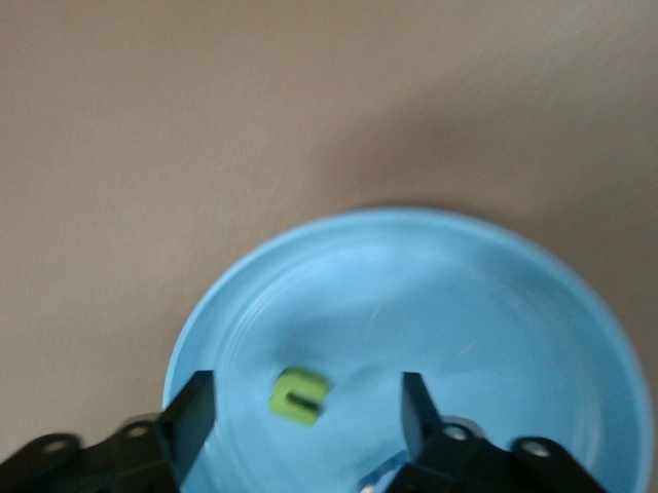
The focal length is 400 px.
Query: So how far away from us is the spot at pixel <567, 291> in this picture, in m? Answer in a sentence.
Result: The spot at pixel <567, 291> has a depth from the camera of 0.146 metres.
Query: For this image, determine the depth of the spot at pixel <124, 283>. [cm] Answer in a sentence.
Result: The camera sees the spot at pixel <124, 283> at a depth of 19.7 centimetres.
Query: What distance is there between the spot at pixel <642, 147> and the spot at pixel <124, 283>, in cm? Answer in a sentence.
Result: As the crow flies, the spot at pixel <642, 147> to the spot at pixel <124, 283> is 23.8 centimetres.
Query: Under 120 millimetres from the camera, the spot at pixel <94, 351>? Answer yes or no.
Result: no
